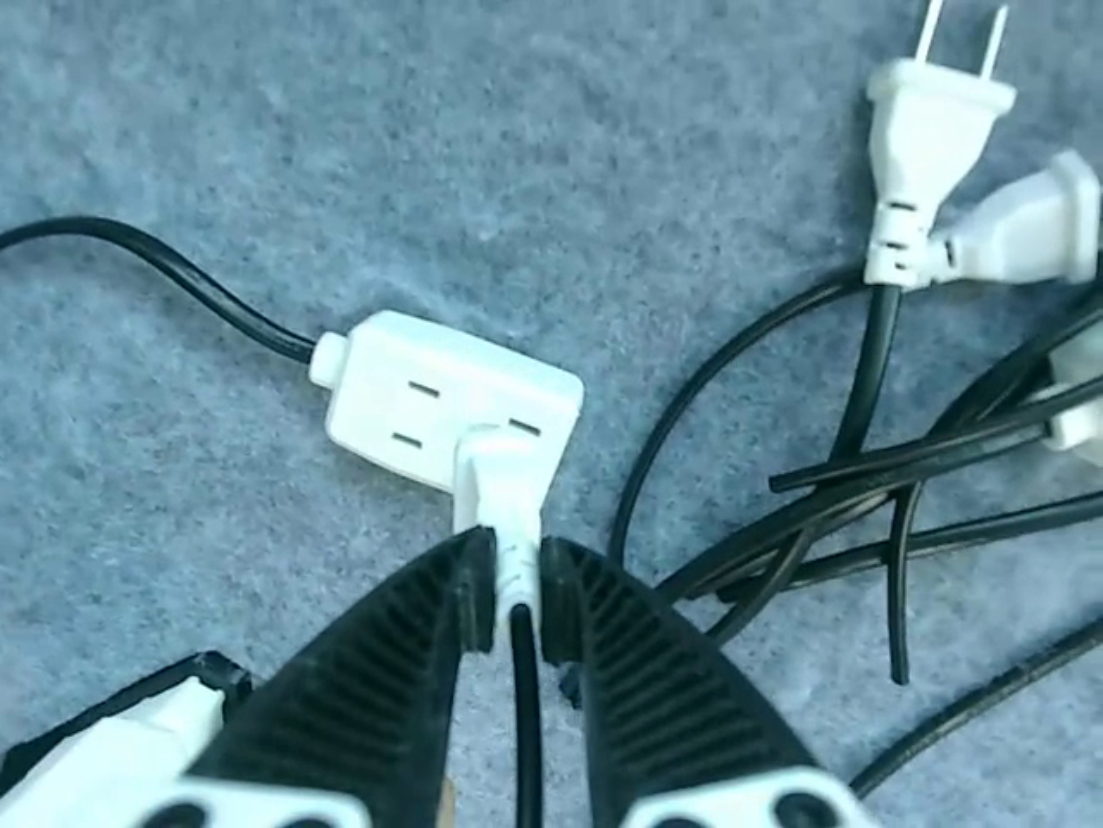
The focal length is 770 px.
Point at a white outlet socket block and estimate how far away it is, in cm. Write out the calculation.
Location: (411, 380)
Endpoints: (313, 359), (563, 452)
Size in the image = sqrt((563 - 313)^2 + (452 - 359)^2) = 267 px
Real size ≈ 5.5 cm
Distance = focal length * real size / size in the image = 770 * 5.5 / 267 = 15.9 cm
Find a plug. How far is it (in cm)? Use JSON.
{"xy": [936, 112], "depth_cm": 13.5}
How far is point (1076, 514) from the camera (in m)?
0.154
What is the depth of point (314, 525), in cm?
18.3
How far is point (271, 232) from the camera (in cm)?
16.3
